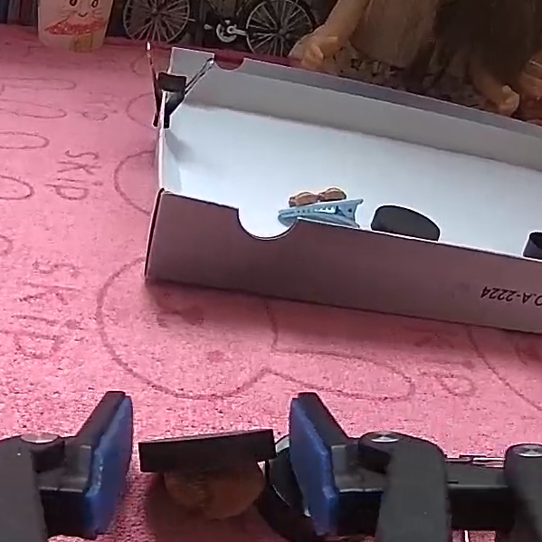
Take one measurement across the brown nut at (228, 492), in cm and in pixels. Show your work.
Physical size ≈ 2.2 cm
Endpoints: (170, 498), (262, 490)
Size in pixels = sqrt((262 - 170)^2 + (498 - 490)^2) = 92 px
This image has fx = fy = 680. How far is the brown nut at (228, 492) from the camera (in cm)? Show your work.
Distance from the camera = focal length * physical size / size in pixels = 680 * 2.2 / 92 = 16.3 cm
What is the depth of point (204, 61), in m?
0.431
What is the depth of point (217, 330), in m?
0.229
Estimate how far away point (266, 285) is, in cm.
24.6
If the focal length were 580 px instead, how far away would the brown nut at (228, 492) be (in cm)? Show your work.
Distance from the camera = focal length * physical size / size in pixels = 580 * 2.2 / 92 = 13.9 cm
